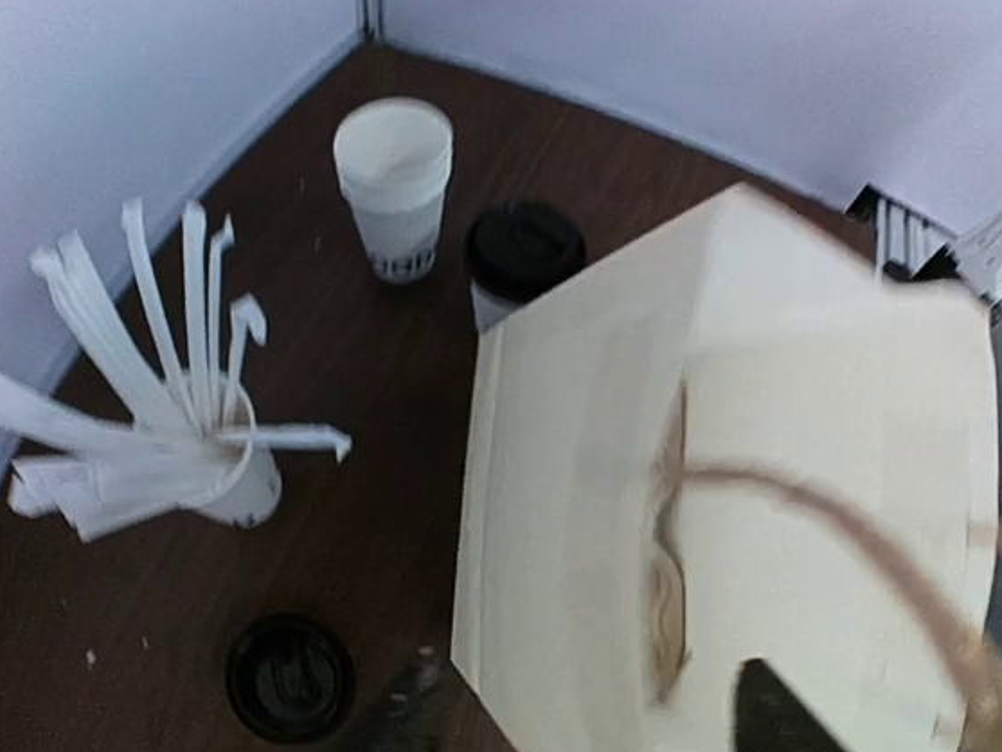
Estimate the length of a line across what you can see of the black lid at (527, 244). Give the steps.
Physical size ≈ 7.9 cm
Edges: (471, 276), (569, 222)
Apparent size = √((569 - 471)² + (276 - 222)²) = 112 px
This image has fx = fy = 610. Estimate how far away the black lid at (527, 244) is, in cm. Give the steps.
Distance = focal length × physical size / apparent size = 610 × 7.9 / 112 = 43.0 cm
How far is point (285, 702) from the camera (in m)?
0.332
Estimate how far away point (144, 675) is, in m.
0.328
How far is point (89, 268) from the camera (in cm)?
26.1
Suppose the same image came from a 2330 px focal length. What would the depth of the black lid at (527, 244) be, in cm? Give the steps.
Distance = focal length × physical size / apparent size = 2330 × 7.9 / 112 = 164.3 cm
